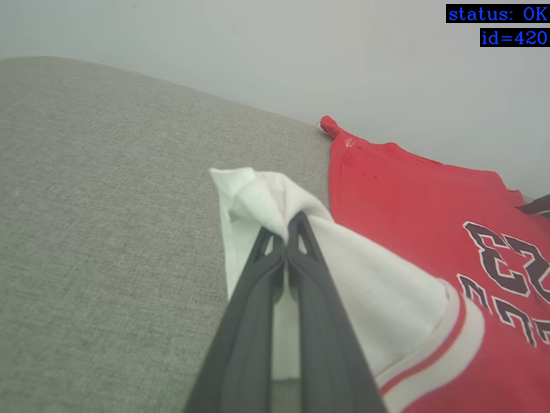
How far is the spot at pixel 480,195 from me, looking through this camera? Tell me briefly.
Estimated at 33.4 cm.

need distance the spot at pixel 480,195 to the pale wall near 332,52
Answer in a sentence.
It comes to 33.1 cm.

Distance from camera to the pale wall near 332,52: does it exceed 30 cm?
yes

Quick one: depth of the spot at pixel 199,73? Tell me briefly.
Close to 51.9 cm.

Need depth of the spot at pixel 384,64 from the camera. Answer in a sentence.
I'd estimate 47.2 cm.

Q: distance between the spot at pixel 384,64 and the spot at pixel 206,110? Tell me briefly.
Roughly 34.0 cm.

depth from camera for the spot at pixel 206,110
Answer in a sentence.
Its depth is about 32.1 cm.

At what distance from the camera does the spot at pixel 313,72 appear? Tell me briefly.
49.4 cm or so.

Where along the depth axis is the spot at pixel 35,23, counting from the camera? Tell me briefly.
Looks like 49.1 cm.

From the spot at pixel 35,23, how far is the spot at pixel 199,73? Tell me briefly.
About 29.9 cm, straight-line.

